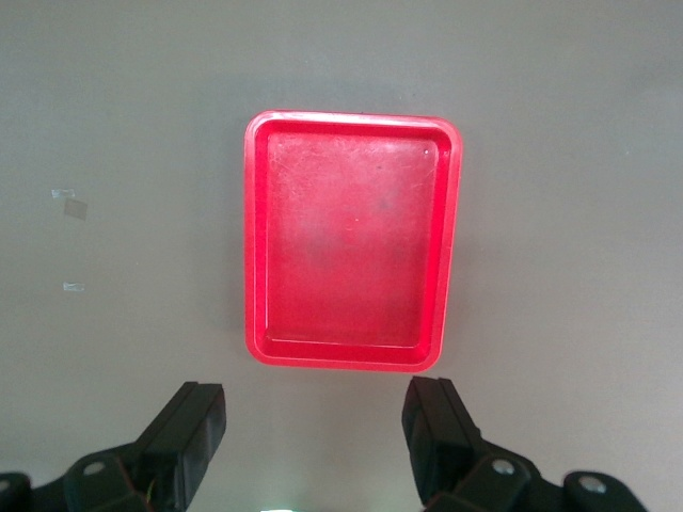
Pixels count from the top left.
Please verify whether the lens is less than 10 inches from the red tray seen at x=352, y=240.
Nope
The spot at x=301, y=333 and the red tray seen at x=352, y=240: distance, in inches?
The estimated distance from the red tray seen at x=352, y=240 to the spot at x=301, y=333 is 5.9 inches.
What's the depth of the spot at x=440, y=452 in this frame, in inches?
The depth of the spot at x=440, y=452 is 5.1 inches.
Out of the spot at x=265, y=482 and the spot at x=334, y=72, which one is the farther away?
Between the spot at x=265, y=482 and the spot at x=334, y=72, the greater distance from the camera belongs to the spot at x=265, y=482.
